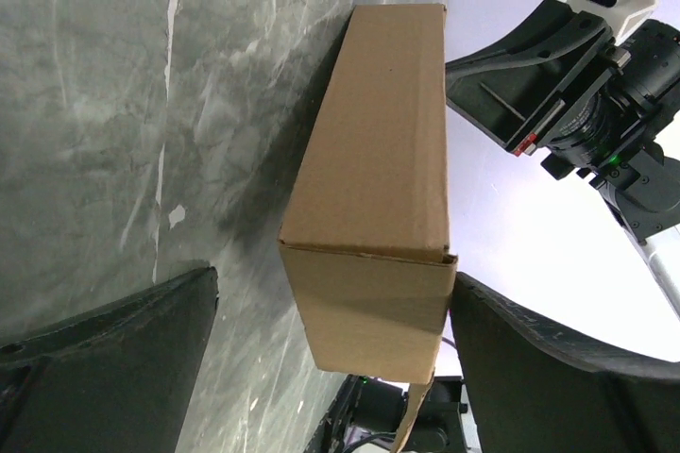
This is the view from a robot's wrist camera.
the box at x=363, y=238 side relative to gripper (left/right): right
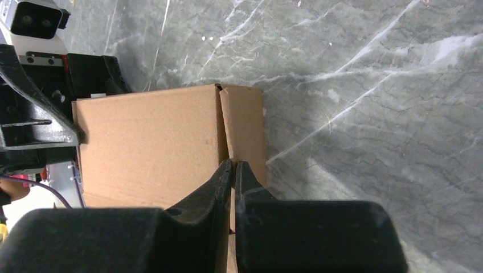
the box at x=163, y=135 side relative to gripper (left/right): left
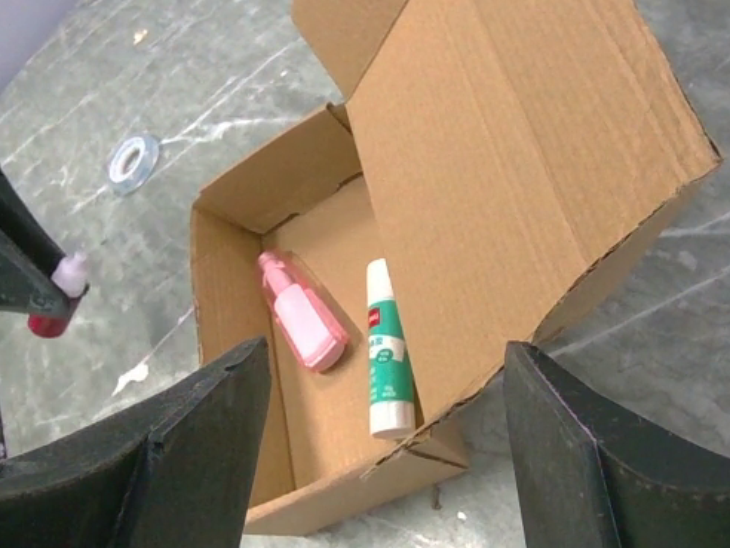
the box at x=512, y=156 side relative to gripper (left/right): right
